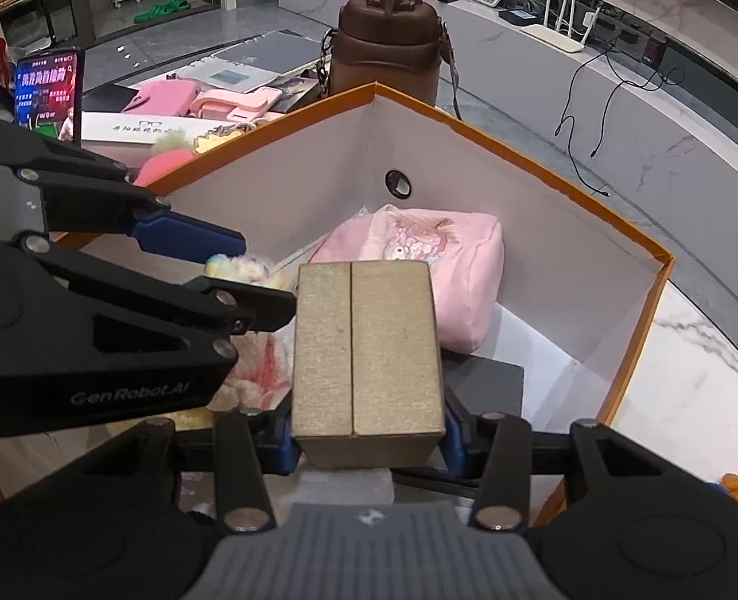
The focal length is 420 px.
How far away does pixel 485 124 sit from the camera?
4.224ft

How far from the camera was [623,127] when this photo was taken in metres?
1.011

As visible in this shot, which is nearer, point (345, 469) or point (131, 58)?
point (345, 469)

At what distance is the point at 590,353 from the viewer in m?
0.262

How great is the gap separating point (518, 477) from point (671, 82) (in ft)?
4.981

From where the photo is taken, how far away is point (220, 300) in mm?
131

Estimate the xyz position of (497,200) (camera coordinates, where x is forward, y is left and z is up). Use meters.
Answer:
(0.252, -0.078, 0.061)

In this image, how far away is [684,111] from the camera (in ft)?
3.065

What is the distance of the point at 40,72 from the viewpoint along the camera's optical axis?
0.673 feet

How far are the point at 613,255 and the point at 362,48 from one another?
10.84 inches

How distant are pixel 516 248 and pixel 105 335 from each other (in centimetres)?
23.7

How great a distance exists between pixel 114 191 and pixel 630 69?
146.0 cm

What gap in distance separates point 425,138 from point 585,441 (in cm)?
22.7

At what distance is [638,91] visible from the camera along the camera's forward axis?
949mm

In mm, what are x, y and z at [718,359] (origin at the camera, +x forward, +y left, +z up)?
(290, -314, -55)

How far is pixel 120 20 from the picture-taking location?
2000 millimetres

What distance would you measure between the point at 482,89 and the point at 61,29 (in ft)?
7.766

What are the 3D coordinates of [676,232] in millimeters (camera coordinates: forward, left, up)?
(1021, -902, 196)

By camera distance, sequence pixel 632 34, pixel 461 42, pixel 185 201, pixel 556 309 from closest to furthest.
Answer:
pixel 185 201 → pixel 556 309 → pixel 632 34 → pixel 461 42

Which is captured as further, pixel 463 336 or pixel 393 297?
pixel 463 336

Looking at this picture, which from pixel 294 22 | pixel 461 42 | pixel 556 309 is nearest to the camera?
pixel 556 309

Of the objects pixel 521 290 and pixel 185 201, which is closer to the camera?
pixel 185 201

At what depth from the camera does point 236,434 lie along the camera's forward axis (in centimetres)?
8.4
